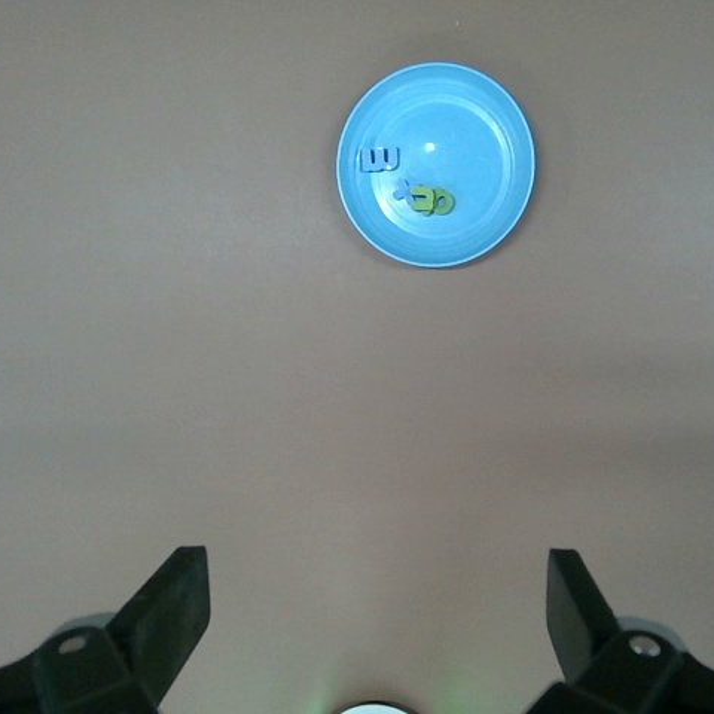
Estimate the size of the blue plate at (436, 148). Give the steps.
Actual size ≈ 19.8 cm
Edge pixels: (364, 236), (506, 94)
Size in the image = √((506 − 364)² + (236 − 94)²) = 201 px
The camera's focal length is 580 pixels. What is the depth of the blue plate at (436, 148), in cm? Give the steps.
Depth = focal length × actual size / size in the image = 580 × 19.8 / 201 = 57.1 cm
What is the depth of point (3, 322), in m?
0.657
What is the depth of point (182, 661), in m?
0.132
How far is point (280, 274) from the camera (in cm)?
62.8
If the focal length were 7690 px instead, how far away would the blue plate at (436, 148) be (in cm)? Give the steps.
Depth = focal length × actual size / size in the image = 7690 × 19.8 / 201 = 757.5 cm
